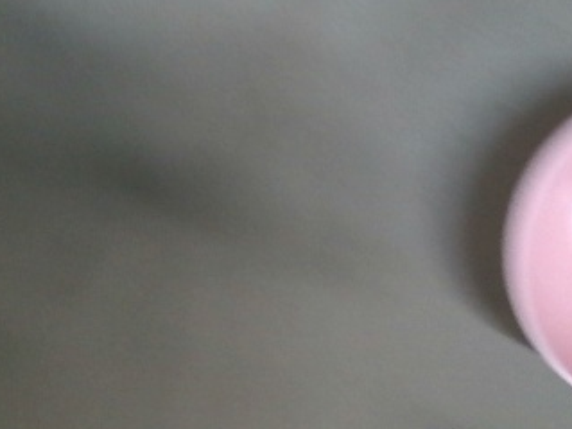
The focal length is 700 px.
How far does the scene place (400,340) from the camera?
33.4 centimetres

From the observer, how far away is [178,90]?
328 mm

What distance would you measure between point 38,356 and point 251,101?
0.566 feet

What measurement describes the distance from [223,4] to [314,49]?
4.8cm

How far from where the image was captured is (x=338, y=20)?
0.314 m

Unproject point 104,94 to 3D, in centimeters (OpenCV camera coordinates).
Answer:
(-8.8, -5.8, 33.3)

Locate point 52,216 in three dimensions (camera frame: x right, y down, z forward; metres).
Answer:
(-0.117, 0.001, 0.345)

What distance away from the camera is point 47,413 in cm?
36.3

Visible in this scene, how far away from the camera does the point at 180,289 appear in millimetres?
344

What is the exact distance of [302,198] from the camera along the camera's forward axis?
329 millimetres

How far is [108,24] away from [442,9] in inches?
6.13

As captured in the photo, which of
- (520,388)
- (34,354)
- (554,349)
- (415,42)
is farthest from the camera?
(34,354)

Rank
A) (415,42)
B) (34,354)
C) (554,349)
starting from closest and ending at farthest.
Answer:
(554,349) < (415,42) < (34,354)

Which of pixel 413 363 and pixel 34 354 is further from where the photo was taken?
pixel 34 354

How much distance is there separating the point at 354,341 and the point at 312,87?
0.403ft

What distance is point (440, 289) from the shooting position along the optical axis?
32.8 cm

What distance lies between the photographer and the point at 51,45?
33.2 cm

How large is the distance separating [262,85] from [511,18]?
0.115m

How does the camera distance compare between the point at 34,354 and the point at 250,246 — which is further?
the point at 34,354

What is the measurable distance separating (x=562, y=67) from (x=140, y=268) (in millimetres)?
218

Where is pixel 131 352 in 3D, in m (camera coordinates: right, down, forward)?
(-0.078, 0.070, 0.352)

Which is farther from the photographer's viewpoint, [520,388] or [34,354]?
[34,354]

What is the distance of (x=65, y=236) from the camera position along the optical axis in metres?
0.346
